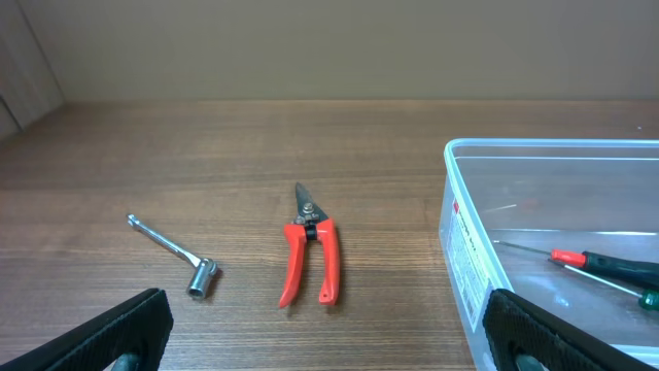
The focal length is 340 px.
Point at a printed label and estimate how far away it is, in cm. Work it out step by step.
Position in the image: (470, 272)
Endpoints: (454, 202), (479, 313)
Size in pixels = √((479 − 454)² + (313 − 202)²) = 114 px
Real size ≈ 7.4 cm
Depth = focal length × real size / size in pixels = 340 × 7.4 / 114 = 22.1 cm
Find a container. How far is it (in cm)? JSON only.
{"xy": [546, 195], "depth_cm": 30.9}
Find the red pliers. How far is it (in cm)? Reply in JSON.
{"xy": [312, 227], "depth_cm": 33.7}
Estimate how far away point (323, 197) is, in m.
0.391
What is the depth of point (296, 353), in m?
0.245
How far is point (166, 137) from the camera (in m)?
0.519
